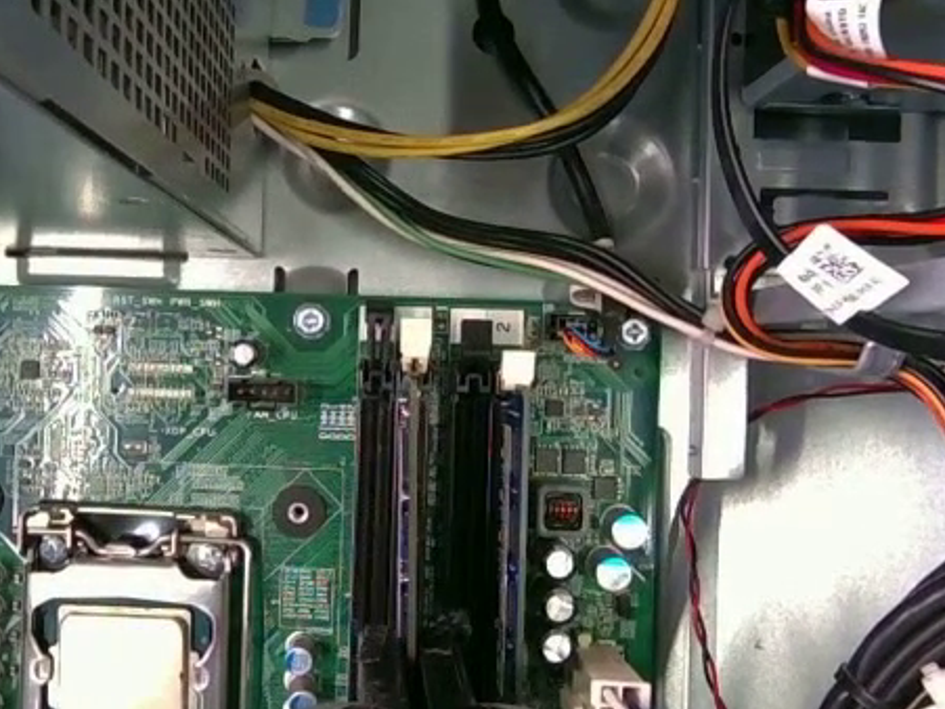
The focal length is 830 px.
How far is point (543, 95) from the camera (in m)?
0.196
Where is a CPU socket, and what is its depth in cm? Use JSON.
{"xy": [137, 598], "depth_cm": 18.6}
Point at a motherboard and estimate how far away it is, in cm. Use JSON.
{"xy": [24, 531], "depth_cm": 18.7}
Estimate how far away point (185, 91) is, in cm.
12.7
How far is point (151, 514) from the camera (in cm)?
18.8
